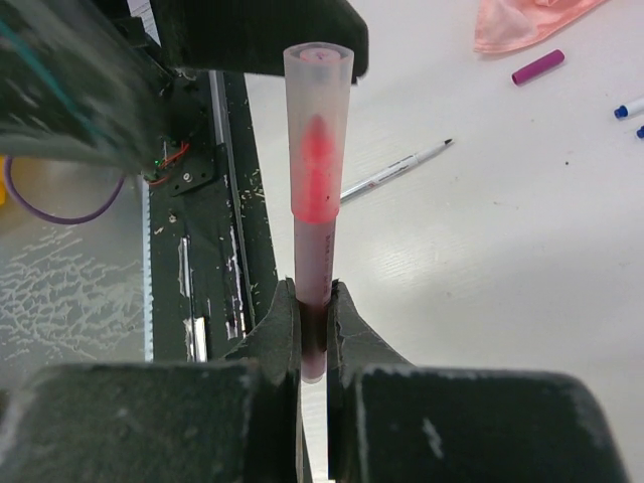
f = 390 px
### the depth at pixel x=107, y=220, in centimetres?
About 52.0 centimetres from the camera.

### Does pixel x=497, y=101 lie beyond 20 centimetres of the camera? True or false?
True.

### At what distance from the camera does pixel x=359, y=285 appear, in centimetres?
It's about 35.7 centimetres away.

### Find the distance between pixel x=436, y=163 and pixel x=456, y=262. (in centimetres)
About 9.7 centimetres.

### Which lies at a shorter distance from the camera: pixel x=417, y=26 or pixel x=282, y=366?
Pixel x=282, y=366, by the look of it.

### What depth would a depth sensor at the camera report for pixel x=436, y=163, in centimetres?
It's 36.5 centimetres away.

